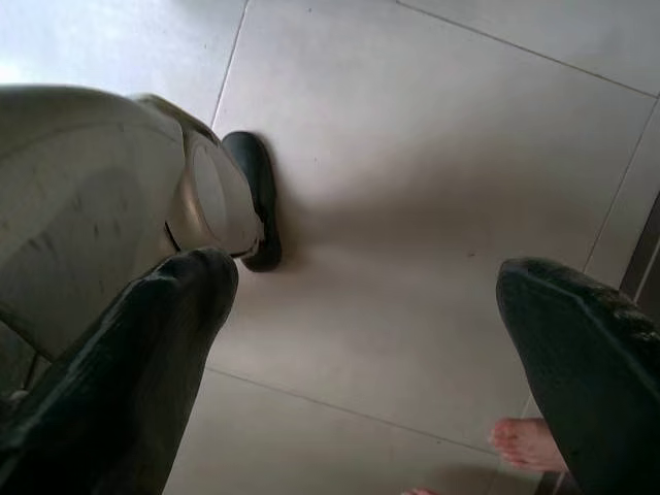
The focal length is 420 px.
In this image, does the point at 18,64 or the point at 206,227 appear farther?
the point at 18,64

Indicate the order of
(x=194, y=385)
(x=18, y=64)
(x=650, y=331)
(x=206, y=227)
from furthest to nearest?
(x=18, y=64)
(x=206, y=227)
(x=194, y=385)
(x=650, y=331)

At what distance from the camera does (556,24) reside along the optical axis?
564 mm

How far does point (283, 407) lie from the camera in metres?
0.66

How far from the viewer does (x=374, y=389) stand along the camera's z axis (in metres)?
0.66

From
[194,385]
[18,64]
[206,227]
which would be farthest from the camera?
[18,64]

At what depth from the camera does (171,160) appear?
20.7 cm

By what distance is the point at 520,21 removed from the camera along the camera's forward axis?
0.56 m

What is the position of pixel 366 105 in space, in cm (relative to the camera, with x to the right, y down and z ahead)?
(5.2, -19.2, 57.7)

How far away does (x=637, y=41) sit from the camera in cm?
57.0

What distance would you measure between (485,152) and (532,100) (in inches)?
3.76

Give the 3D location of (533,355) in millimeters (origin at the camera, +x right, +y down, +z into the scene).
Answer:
(43, 23, 87)

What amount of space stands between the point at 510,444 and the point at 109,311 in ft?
2.27

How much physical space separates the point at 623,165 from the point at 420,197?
0.982ft

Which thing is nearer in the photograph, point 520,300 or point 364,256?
point 520,300

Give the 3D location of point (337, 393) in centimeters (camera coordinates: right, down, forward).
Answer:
(1.4, 23.5, 65.6)

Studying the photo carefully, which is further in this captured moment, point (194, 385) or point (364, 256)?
point (364, 256)

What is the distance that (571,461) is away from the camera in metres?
0.08

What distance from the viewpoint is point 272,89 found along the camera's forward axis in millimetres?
572

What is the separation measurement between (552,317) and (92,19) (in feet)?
2.20

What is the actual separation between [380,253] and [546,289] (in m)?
0.54

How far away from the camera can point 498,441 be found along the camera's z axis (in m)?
0.63

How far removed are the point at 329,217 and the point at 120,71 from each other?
0.35 meters
